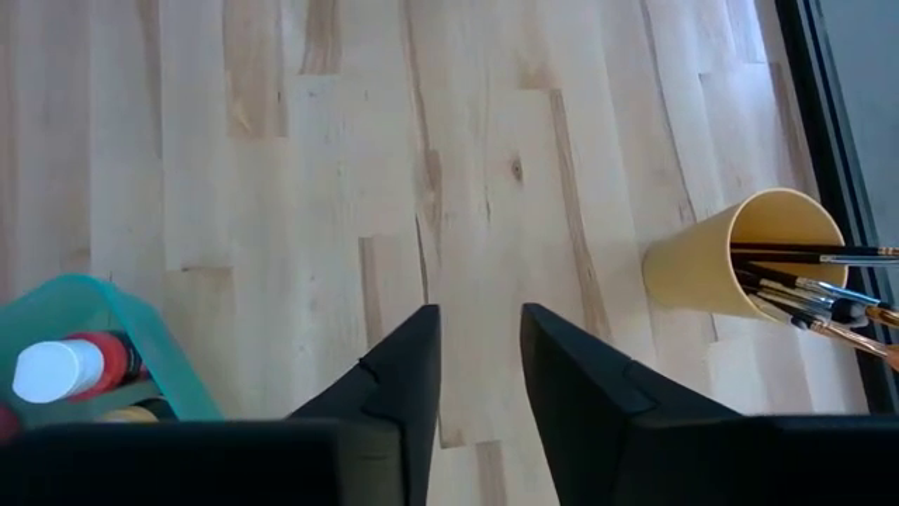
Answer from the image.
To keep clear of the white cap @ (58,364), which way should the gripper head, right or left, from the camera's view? Right
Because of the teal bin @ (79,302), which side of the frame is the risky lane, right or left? Left
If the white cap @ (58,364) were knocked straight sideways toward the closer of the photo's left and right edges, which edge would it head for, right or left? Left
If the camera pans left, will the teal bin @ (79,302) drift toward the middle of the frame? Yes
